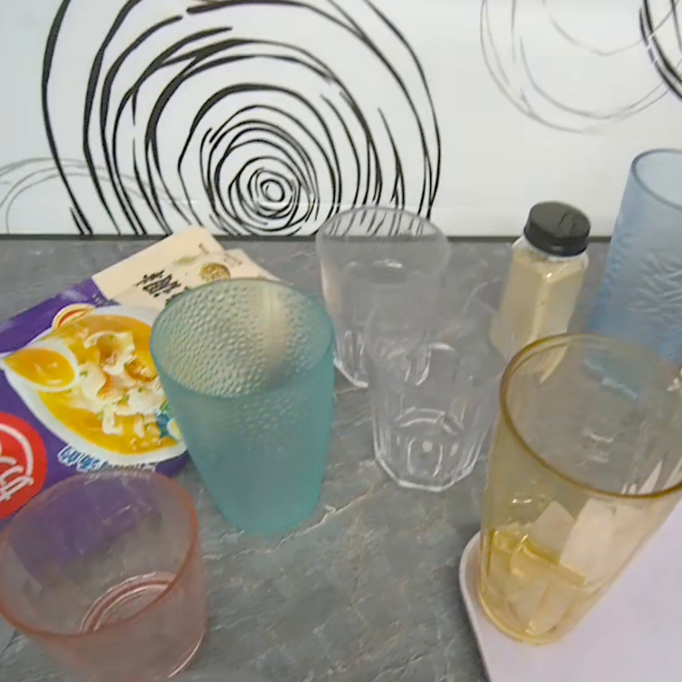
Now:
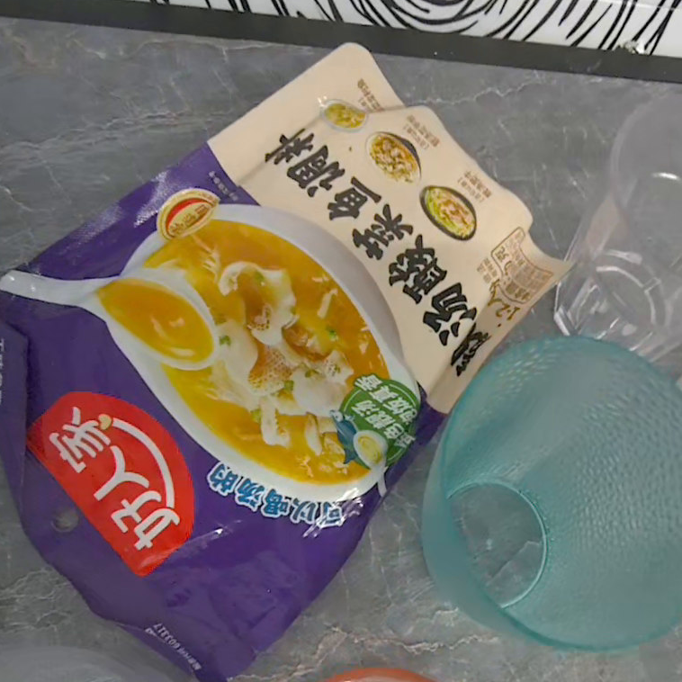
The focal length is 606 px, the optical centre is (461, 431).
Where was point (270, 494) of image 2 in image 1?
[103, 464]
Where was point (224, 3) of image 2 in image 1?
[129, 230]
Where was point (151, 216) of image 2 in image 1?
[49, 319]
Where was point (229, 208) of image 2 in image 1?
[101, 309]
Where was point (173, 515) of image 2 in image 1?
[29, 479]
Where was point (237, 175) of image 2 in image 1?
[110, 294]
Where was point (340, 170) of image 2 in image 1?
[178, 284]
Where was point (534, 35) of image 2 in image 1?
[342, 232]
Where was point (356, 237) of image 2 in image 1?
hidden
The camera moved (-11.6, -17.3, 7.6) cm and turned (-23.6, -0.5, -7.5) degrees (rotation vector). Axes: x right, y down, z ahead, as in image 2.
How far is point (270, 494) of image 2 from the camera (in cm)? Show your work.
Match in image 1: (103, 464)
Lens distortion: small
With the camera's turn undone = (103, 464) rotated by (23.6, 0.5, 7.5) degrees = (97, 153)
Shift in y = 153 − 494 = -341 px
Pixels from centre = 153 − 431 = -278 px
Depth = (focal length × move down − pixels from centre × move ahead) / shift = (606 × (-17.3) − (-278) × 7.6) / (-341) = (-10483.8 − (-2112.8)) / (-341) = -8371 / (-341) = 24.5 cm
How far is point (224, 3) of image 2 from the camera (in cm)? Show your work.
Match in image 1: (129, 230)
Lens distortion: small, but non-square pixels can throw off triangulation
Estimated depth ≈ 33.8 cm
